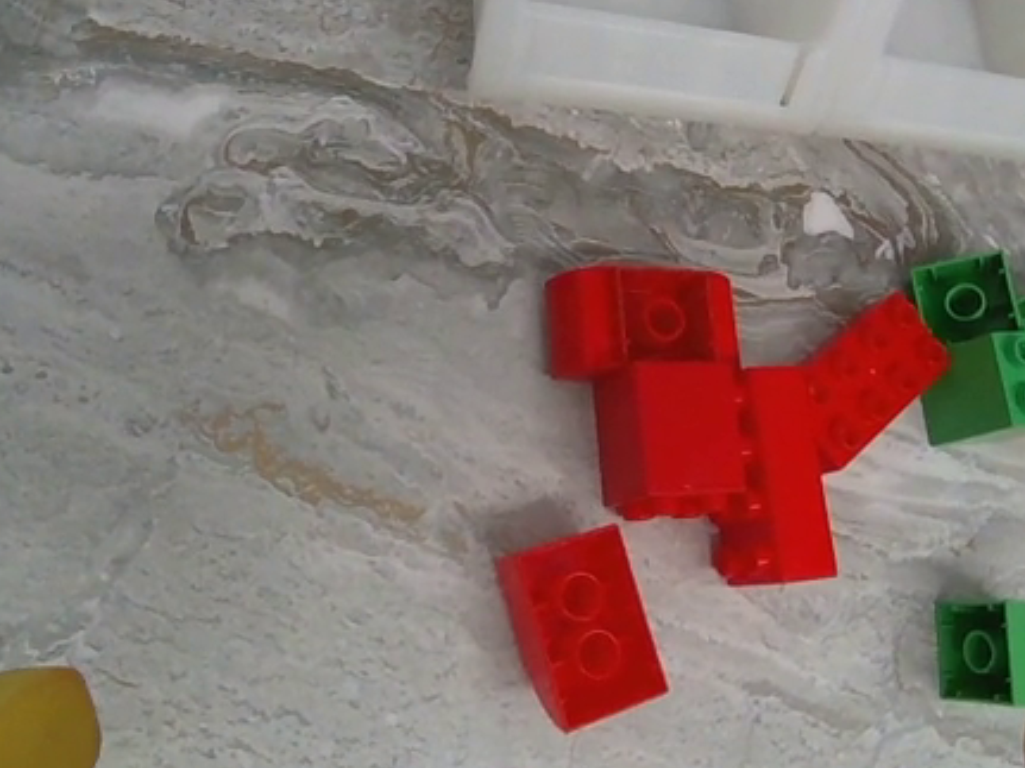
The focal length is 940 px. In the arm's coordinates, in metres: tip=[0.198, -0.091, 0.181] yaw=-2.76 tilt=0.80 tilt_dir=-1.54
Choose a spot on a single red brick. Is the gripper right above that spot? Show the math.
Single red brick: at (583, 626)
Where the gripper would land: (343, 676)
Gap right in the image ≈ 0.061 m
Gap up in the image ≈ 0.013 m
Image right, in the arm's axes = (cos(yaw), sin(yaw)) = (cos(-2.76), sin(-2.76)) = (-0.928, -0.372)
Image up, in the arm's axes = (-sin(yaw), cos(yaw)) = (0.372, -0.928)
Move = gap right × image right + gap up × image up = 0.061 × (-0.928, -0.372) + 0.013 × (0.372, -0.928) = (-0.052, -0.035) m
Target = tip + move = (0.198, -0.091) + (-0.052, -0.035) = (0.146, -0.126) m
Length of the move = √((-0.052)² + (-0.035)²) = 0.063 m
Lined up (within 0.02 m)? 0.063 ≥ 0.02, so no
